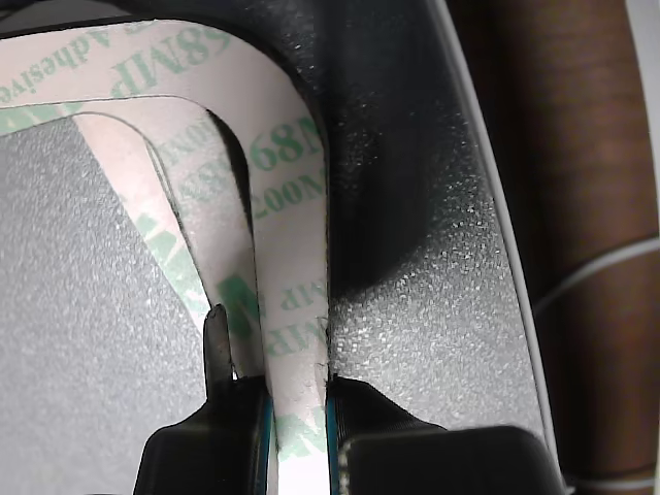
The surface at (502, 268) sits 13.6 cm from the camera.
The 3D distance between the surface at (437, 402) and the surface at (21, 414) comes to 10.9 cm.
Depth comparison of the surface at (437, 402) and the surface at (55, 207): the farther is the surface at (437, 402).
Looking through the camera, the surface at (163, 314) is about 14.5 cm away.
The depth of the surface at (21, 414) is 16.8 cm.
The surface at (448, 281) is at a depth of 13.8 cm.
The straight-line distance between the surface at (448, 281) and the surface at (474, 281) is 0.5 cm.
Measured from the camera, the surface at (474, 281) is 13.8 cm away.
